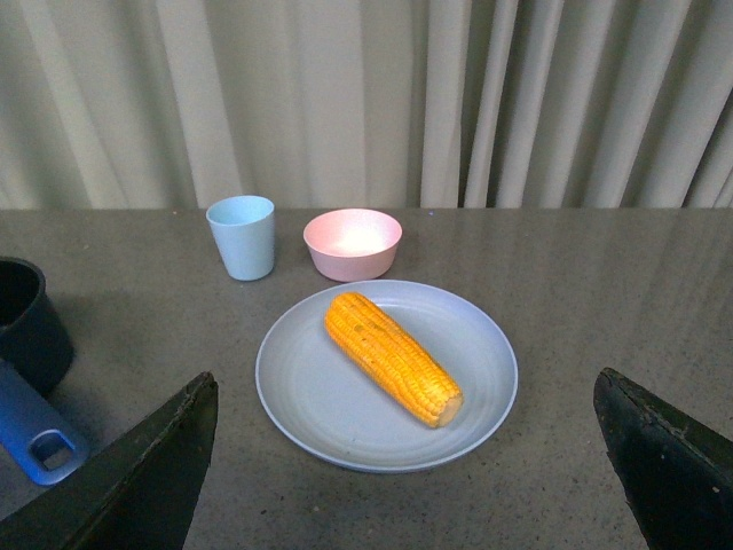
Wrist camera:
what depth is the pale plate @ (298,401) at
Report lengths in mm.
The camera is 382 millimetres from the pale plate @ (298,401).
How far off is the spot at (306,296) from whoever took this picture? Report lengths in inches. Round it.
Roughly 21 inches.
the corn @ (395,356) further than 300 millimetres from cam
Yes.
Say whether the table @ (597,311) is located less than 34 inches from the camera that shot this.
Yes.
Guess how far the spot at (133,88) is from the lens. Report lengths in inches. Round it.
25 inches.
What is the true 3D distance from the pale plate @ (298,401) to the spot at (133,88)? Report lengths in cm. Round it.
Just about 51 centimetres.
